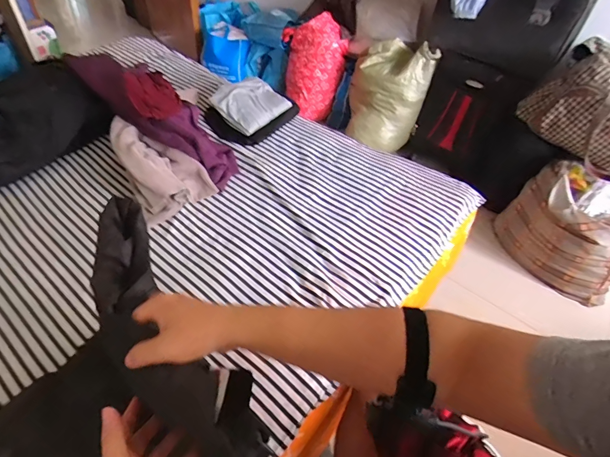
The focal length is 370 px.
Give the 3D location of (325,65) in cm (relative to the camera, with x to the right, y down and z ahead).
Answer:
(9.3, -79.2, 179.9)

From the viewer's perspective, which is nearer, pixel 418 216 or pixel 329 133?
pixel 418 216

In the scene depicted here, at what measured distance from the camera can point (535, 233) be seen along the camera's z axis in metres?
1.39

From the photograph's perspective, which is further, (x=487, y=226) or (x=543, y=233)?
(x=487, y=226)

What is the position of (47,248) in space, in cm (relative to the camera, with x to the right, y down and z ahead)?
(-58.9, 4.5, 80.2)

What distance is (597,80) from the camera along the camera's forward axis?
1.24 m

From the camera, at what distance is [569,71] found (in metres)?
1.33

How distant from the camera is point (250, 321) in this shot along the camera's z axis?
1.189 ft

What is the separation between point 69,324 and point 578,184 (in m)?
1.62

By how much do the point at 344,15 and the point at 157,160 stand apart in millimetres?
1286

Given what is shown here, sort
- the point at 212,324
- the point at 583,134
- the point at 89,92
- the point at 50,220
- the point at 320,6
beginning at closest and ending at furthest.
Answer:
the point at 212,324 → the point at 50,220 → the point at 89,92 → the point at 583,134 → the point at 320,6

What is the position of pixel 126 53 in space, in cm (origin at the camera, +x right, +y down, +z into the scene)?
(-71.6, -69.8, 142.2)

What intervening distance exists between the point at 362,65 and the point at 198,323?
158.1cm

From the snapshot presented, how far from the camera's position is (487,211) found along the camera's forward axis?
5.552ft

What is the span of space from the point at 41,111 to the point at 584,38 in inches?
72.38

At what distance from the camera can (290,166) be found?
1071mm

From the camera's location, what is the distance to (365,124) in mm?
1730

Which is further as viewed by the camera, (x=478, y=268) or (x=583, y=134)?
(x=478, y=268)

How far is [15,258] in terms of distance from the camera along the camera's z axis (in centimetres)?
77.5

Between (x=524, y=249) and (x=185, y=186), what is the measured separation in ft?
4.15

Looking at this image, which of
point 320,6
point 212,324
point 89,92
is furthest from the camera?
point 320,6

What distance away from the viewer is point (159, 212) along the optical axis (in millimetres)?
879

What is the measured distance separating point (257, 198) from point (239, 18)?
5.071ft
